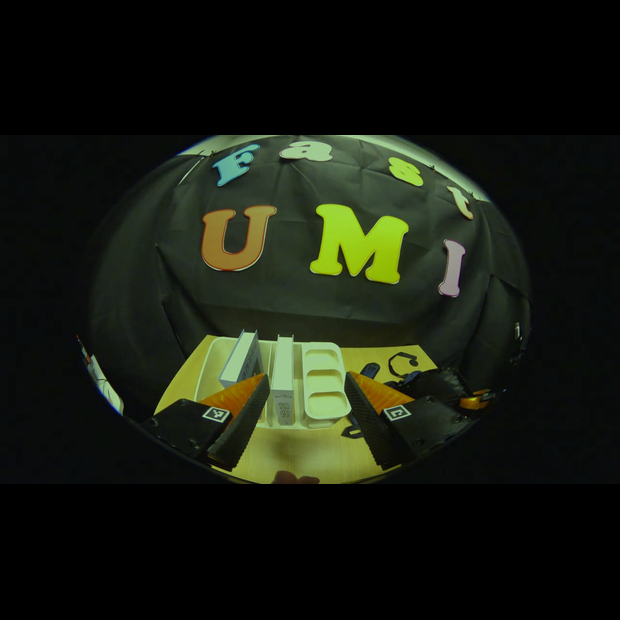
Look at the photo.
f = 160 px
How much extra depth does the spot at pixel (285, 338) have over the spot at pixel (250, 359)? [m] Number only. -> 0.057
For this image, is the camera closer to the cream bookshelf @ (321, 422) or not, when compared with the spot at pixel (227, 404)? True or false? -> false
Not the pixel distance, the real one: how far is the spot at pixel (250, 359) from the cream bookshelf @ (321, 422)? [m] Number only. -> 0.229
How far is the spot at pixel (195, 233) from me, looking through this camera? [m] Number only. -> 0.407
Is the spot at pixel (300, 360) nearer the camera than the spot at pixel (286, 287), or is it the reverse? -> spot at pixel (300, 360)
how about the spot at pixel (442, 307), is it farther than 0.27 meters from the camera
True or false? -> true
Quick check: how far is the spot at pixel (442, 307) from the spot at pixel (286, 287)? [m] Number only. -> 0.755
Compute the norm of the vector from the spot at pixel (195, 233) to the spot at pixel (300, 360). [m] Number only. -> 0.657
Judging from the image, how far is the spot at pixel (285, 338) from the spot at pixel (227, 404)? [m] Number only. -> 0.259
